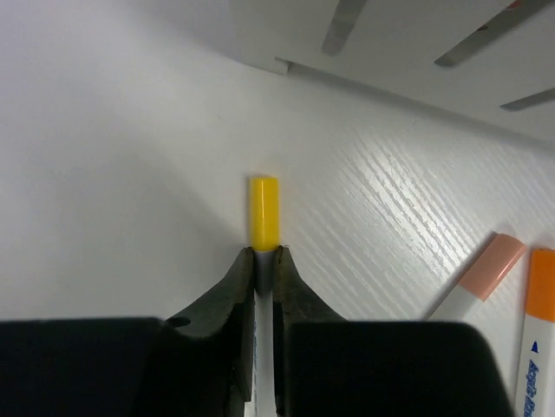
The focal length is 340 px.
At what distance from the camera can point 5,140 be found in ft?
0.474

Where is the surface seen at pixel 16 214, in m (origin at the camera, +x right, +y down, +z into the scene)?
(-0.114, 0.001, 0.147)

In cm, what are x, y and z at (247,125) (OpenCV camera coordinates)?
(-1.3, -3.6, 14.6)

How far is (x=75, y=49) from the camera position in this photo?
5.59 inches

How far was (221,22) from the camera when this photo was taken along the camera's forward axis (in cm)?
14.3

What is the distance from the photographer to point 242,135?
0.147m

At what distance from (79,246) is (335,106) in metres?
0.127

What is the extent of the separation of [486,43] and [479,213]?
90 millimetres

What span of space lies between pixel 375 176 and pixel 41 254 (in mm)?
150

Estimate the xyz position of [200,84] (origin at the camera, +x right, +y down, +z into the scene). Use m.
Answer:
(-0.033, -0.053, 0.145)

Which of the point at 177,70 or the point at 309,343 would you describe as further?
the point at 177,70

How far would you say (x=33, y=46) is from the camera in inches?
5.57

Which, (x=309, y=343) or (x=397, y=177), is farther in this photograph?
(x=397, y=177)

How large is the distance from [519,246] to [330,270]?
85 millimetres

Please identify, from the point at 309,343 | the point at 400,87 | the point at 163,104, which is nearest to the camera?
the point at 309,343

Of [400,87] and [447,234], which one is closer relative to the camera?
[400,87]

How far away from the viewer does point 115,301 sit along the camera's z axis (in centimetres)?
15.1

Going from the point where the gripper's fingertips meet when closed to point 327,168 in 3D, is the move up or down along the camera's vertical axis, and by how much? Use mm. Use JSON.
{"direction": "up", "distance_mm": 37}

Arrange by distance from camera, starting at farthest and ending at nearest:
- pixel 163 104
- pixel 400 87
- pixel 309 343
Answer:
pixel 163 104 → pixel 400 87 → pixel 309 343

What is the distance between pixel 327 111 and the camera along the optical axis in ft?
0.482

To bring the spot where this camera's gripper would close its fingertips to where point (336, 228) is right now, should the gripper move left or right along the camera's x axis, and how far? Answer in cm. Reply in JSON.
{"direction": "right", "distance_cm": 3.0}

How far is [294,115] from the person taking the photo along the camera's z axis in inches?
5.77

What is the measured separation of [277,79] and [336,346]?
133 millimetres

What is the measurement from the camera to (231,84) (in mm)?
145

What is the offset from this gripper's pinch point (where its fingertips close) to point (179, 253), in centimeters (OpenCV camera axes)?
(-3.8, -0.1, 0.1)

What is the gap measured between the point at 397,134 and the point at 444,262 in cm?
6.1

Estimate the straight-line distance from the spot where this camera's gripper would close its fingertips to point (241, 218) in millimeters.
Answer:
19
